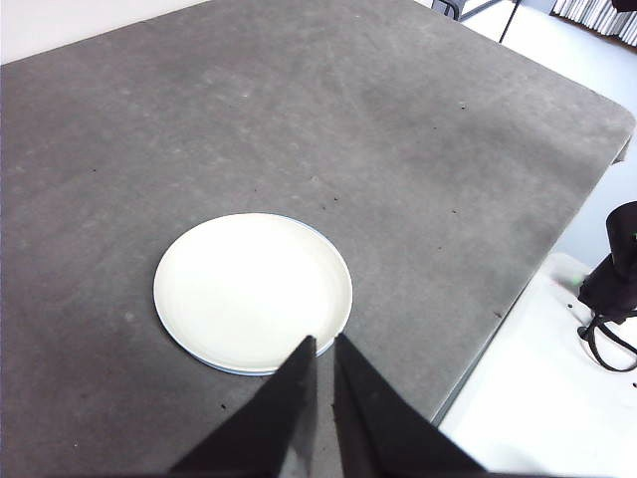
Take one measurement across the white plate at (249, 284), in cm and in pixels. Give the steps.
Physical size ≈ 20.4 cm
Opposite edges: (165, 326), (341, 256)
Apparent size = √((341 - 165)² + (326 - 256)²) = 189 px
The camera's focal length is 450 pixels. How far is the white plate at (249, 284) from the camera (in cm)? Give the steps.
Distance from the camera = focal length × physical size / apparent size = 450 × 20.4 / 189 = 48.6 cm
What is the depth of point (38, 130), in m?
0.609
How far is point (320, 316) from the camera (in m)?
0.484
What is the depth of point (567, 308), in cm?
54.5
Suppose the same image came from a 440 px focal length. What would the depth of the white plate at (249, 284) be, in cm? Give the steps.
Distance from the camera = focal length × physical size / apparent size = 440 × 20.4 / 189 = 47.5 cm
